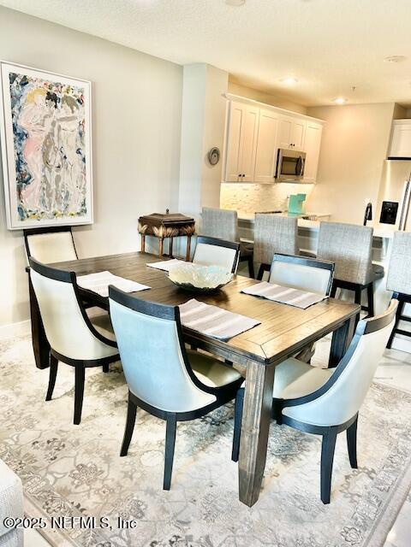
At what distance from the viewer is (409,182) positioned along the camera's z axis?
5.76 meters

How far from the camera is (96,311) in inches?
159

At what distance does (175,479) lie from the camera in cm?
190

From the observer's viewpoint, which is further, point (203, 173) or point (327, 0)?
point (203, 173)

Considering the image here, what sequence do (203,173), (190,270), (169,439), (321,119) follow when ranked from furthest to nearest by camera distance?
(321,119)
(203,173)
(190,270)
(169,439)

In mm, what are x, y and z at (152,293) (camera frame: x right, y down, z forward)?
(-303, 116, 2293)

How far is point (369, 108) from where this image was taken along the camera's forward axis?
19.9 feet

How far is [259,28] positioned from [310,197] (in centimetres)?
411

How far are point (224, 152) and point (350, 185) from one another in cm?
266

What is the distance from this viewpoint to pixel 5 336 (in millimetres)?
3428

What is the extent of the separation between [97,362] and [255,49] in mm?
3184

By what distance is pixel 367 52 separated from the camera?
141 inches

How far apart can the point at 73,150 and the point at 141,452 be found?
2647mm

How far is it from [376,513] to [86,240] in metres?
3.20

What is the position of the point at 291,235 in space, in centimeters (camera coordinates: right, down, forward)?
(82, -36, 378)

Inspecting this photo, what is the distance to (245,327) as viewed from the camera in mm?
1855

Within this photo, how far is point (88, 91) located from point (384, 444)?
357 centimetres

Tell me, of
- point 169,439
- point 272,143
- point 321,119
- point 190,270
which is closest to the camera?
point 169,439

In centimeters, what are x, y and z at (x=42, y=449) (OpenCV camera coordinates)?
(-85, 92, 207)

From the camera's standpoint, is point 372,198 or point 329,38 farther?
point 372,198

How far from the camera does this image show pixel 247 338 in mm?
1756

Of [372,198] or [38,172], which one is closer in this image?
[38,172]

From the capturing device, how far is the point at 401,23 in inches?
114
